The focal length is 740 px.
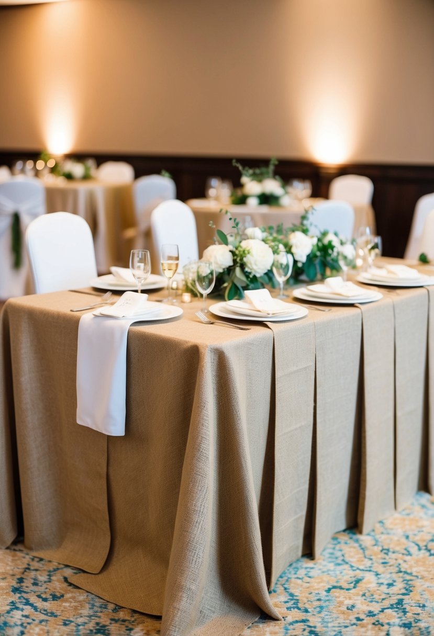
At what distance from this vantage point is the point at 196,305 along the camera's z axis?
2.47m

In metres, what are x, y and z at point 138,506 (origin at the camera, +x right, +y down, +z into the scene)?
(-0.23, 0.56, 2.19)

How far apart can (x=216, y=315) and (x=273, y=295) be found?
1.46ft

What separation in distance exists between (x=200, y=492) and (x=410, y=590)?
82 centimetres

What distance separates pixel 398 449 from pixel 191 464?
1139 millimetres

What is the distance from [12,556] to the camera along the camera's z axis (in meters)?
2.38

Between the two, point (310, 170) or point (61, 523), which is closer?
point (61, 523)

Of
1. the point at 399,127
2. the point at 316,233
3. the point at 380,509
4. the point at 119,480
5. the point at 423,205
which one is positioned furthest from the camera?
the point at 399,127

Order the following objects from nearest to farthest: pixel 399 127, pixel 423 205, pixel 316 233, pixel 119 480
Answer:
pixel 119 480
pixel 316 233
pixel 423 205
pixel 399 127

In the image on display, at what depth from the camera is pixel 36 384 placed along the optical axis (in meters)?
2.37

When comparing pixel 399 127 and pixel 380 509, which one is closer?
pixel 380 509

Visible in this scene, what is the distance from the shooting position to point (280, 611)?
2.10m

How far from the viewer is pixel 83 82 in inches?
365

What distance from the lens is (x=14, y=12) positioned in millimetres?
9852

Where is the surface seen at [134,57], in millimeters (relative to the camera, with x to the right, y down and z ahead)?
(-964, -3056, 8703)

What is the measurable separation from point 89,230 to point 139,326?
40.3 inches

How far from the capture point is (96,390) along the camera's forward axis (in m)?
2.13

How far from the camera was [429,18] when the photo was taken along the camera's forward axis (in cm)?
661

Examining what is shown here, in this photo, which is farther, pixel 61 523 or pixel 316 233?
pixel 316 233

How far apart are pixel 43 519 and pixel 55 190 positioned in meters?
4.59

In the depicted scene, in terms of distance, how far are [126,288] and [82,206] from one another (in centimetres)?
409

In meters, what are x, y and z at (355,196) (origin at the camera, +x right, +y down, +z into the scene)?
(1.21, -1.06, 6.52)

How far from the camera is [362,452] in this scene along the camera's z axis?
2.55 m
